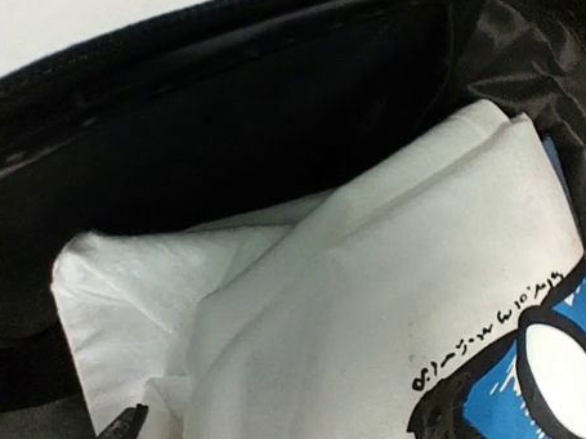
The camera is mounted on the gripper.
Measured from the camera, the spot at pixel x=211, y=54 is 68 mm away.
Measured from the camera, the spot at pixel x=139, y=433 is 84 mm away.
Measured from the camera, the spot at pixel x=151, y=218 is 116 mm away.
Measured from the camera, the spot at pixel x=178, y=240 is 110 mm away.
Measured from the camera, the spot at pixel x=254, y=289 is 107 mm away.
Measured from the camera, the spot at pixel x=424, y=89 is 146 mm away.
